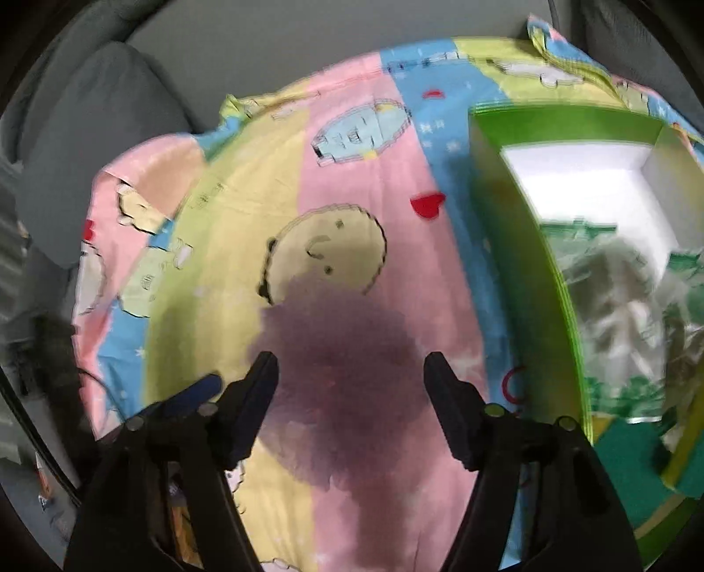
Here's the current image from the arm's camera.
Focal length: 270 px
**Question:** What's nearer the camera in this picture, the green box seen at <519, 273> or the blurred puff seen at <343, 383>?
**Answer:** The green box is closer.

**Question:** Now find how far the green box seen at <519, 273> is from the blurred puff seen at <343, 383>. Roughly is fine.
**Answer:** Somewhere around 12 cm.

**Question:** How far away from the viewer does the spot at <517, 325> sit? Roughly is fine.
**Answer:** 13 cm or so.

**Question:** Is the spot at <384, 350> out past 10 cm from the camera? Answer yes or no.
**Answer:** Yes

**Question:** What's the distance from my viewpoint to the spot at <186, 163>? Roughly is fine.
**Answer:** I'd estimate 33 cm.

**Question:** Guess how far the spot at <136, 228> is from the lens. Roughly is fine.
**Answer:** Looks like 31 cm.

